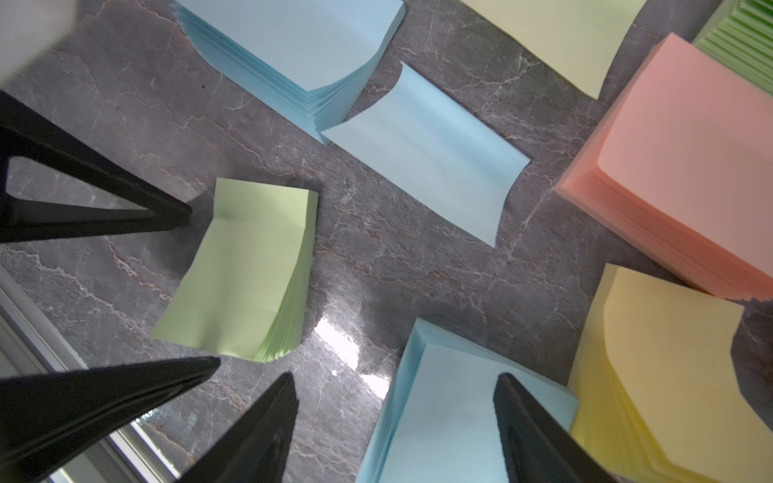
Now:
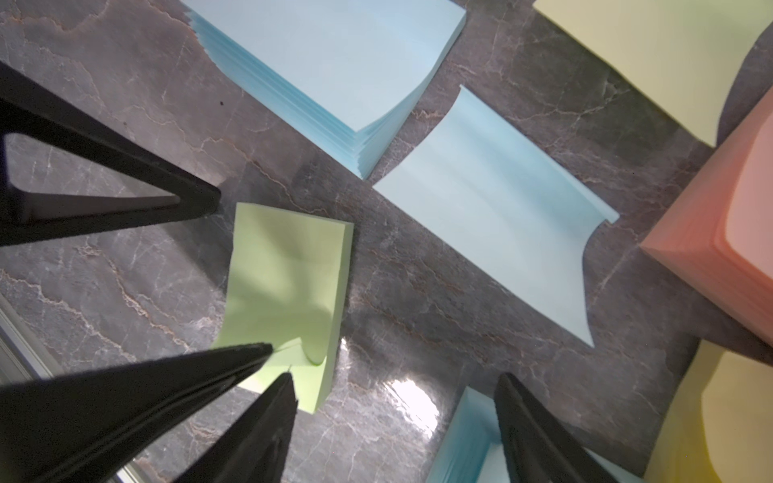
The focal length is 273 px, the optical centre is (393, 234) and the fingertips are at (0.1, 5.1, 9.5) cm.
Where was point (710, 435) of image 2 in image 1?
[609, 336]
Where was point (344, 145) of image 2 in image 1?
[301, 107]
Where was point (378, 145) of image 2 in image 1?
[335, 114]
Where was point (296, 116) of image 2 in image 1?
[263, 86]
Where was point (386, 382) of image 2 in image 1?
[348, 319]
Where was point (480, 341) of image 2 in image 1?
[427, 277]
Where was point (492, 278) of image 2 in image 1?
[435, 222]
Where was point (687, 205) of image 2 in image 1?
[585, 151]
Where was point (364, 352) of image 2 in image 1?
[328, 294]
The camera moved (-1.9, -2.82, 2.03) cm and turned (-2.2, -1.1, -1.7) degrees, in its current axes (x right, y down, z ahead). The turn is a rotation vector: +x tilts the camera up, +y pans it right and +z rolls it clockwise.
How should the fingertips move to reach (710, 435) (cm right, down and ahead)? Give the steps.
Same point in image 1: (609, 336)
Lens distortion: small
With the camera's turn undone = (609, 336) rotated by (2.2, 1.1, 1.7) degrees = (612, 332)
Disparity in y = 332 - 435 = -103 px
Pixels from centre = 332 - 234 = 98 px
Depth = (focal length × move down - pixels from centre × move ahead) / disparity = (273 × (-2.82) - 98 × 2.03) / (-103) = (-769.86 - 198.94) / (-103) = -968.8 / (-103) = 9.4 cm
Right of the camera ≈ 11.0 cm
Down from the camera ≈ 6.5 cm
Offset = (right, down, depth) - fingertips = (11.0, 6.5, 9.4) - (0.1, 5.1, 9.5) = (10.9, 1.4, -0.1) cm
If I closed now, would that point be between the fingertips? no
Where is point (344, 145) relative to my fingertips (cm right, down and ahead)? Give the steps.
Same point in image 1: (301, 107)
Lens distortion: small, but non-square pixels can throw off triangulation
Depth by eye ≈ 10.4 cm
Right of the camera ≈ -1.8 cm
Down from the camera ≈ -3.2 cm
Offset = (right, down, depth) - fingertips = (-1.8, -3.2, 10.4) - (0.1, 5.1, 9.5) = (-1.9, -8.3, 0.9) cm
If I closed now, would that point be between the fingertips? no
